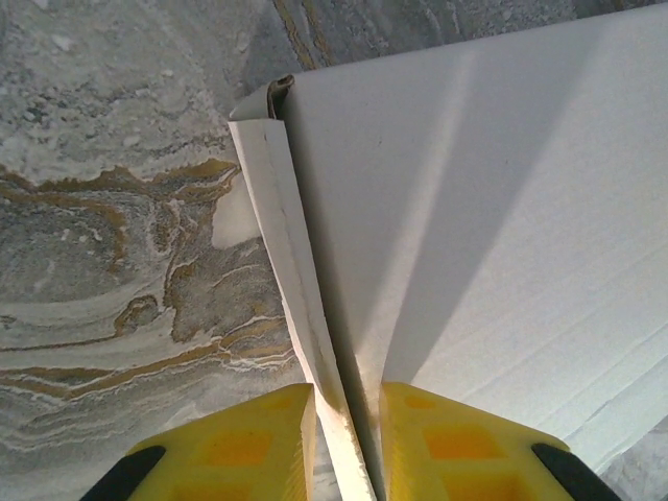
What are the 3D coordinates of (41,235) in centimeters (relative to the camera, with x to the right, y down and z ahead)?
(-5.6, -0.3, 7.6)

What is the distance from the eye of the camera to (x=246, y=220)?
9.7cm

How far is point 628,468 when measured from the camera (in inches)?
11.38

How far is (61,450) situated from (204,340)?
0.036 metres

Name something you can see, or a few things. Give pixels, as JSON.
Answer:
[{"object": "white paper box", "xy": [470, 209]}]

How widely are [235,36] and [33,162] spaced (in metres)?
0.046

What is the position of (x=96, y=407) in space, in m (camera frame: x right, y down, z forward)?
(-0.053, 0.034, 0.088)

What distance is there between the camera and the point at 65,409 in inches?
3.35

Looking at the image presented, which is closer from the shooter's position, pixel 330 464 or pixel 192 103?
pixel 192 103

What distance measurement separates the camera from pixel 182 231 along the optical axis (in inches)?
3.54

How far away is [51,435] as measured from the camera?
8.5 centimetres

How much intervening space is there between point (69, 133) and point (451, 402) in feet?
0.287

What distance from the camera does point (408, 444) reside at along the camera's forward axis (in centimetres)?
6.3

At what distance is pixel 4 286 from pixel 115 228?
0.070ft

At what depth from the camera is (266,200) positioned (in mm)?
91

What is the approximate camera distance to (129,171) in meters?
0.082

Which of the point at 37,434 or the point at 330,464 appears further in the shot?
the point at 330,464
